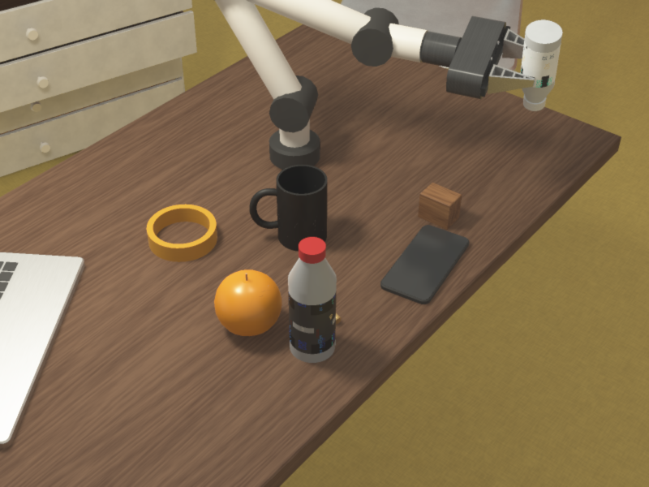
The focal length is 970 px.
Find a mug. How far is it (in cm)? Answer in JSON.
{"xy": [294, 207], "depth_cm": 124.7}
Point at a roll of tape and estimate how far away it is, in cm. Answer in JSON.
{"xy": [182, 249], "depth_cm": 126.3}
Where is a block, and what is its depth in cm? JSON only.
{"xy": [440, 205], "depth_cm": 131.3}
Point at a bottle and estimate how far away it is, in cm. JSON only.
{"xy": [540, 61], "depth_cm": 123.9}
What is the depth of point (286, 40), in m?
1.735
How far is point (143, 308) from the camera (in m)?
1.209
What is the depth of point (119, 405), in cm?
109.1
